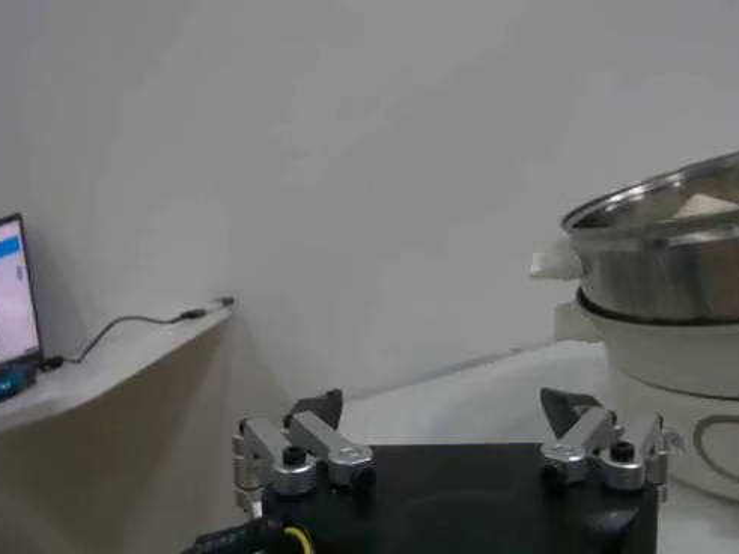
(1) Of the two, the spot at 27,446 and the spot at 685,79, which one is farther back?
Solution: the spot at 27,446
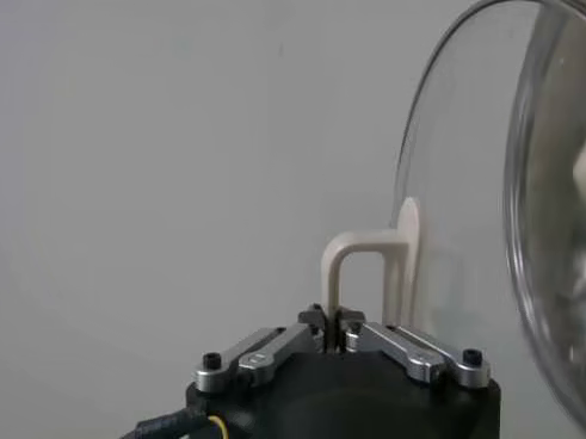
(2) Of the two, the spot at 26,223 and the spot at 320,142, which one is farther back?
Solution: the spot at 26,223
